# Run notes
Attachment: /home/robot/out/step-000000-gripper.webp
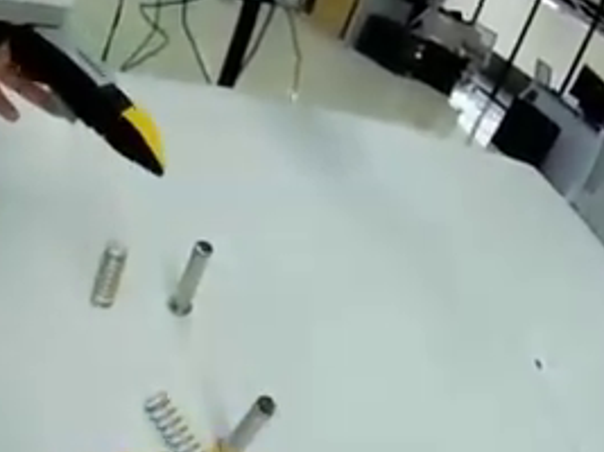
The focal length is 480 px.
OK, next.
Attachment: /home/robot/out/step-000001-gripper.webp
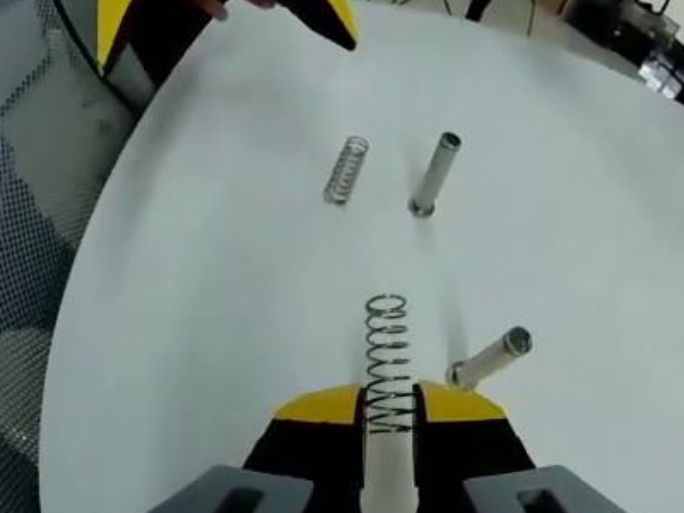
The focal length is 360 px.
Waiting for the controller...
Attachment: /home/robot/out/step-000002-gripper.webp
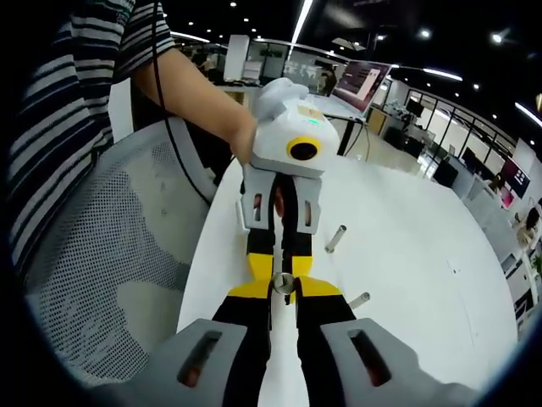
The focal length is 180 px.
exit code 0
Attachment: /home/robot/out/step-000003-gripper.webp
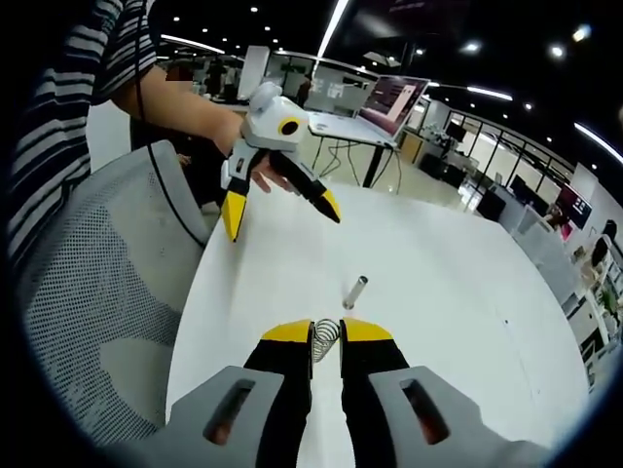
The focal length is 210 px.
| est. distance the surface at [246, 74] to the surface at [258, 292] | 628.9 cm. |
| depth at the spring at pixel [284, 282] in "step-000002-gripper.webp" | 11.9 cm. |
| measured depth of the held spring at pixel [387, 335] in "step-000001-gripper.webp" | 17.8 cm. |
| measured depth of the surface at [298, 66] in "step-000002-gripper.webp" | 437.1 cm. |
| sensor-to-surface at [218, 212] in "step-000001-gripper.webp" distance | 20.7 cm. |
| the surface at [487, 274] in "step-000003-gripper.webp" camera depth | 41.2 cm. |
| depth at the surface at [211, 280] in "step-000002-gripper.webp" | 21.9 cm. |
